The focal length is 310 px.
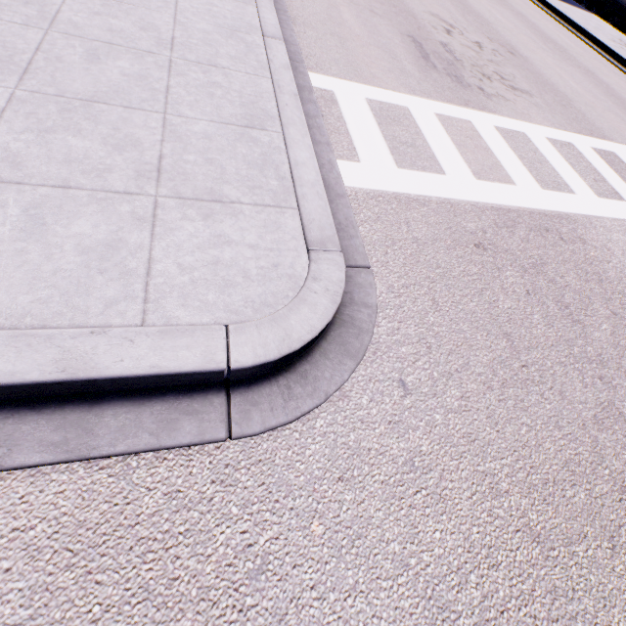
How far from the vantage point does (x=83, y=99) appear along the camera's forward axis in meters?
3.04

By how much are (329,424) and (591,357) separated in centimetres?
317

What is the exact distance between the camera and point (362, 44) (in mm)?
6586

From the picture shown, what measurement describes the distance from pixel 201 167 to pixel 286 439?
2.56m

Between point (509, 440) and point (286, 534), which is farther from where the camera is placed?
point (509, 440)

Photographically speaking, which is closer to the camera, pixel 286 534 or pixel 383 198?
pixel 286 534

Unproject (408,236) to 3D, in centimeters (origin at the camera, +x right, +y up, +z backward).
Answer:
(113, 91, -370)

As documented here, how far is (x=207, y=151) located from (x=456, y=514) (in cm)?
380

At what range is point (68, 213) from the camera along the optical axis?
2.35m

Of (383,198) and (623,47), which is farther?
(623,47)

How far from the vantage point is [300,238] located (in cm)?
285

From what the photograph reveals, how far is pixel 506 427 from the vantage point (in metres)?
2.70

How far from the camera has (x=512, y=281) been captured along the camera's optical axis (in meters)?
3.77

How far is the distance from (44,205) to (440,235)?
3899mm

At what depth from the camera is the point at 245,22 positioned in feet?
16.3

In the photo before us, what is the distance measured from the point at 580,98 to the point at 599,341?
9460mm

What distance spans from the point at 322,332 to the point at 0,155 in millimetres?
2893

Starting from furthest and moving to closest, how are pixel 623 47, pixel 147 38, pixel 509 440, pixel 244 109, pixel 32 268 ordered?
1. pixel 623 47
2. pixel 147 38
3. pixel 244 109
4. pixel 509 440
5. pixel 32 268

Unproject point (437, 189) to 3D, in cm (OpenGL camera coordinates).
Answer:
(176, 174, -441)

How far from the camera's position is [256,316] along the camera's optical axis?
232 centimetres

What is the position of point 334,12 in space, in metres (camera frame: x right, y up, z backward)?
(0.48, 6.90, -7.18)

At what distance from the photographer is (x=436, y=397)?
2674 mm

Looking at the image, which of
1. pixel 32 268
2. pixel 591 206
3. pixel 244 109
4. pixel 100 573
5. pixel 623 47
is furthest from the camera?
pixel 623 47
